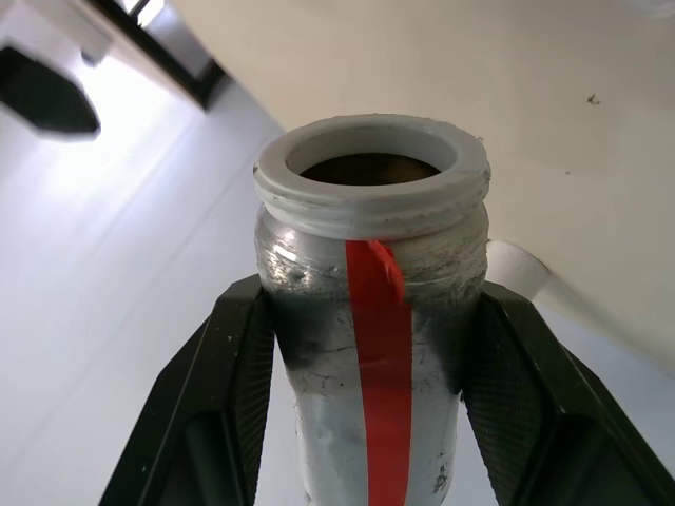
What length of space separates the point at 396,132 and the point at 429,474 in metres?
0.077

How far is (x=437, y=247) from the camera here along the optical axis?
6.5 centimetres

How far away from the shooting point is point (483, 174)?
0.217 ft

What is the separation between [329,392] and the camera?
0.083 meters

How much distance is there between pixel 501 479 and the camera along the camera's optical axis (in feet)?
0.240

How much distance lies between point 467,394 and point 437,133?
2.19 inches

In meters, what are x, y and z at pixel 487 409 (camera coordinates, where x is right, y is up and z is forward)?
(0.028, -0.029, 0.079)

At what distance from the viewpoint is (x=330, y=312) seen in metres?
0.070

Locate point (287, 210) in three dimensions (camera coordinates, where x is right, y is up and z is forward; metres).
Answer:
(-0.008, 0.007, 0.065)

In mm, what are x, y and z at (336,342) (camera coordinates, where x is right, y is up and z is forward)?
(0, -15, 74)

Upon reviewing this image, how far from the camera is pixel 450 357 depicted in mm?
79

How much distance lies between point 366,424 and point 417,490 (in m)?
0.029

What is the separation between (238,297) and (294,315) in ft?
0.039

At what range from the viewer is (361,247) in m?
0.064

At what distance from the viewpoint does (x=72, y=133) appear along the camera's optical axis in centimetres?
15.8

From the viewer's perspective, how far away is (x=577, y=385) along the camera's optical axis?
61 millimetres

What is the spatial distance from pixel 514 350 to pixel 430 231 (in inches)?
0.96

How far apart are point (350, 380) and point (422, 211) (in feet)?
0.117
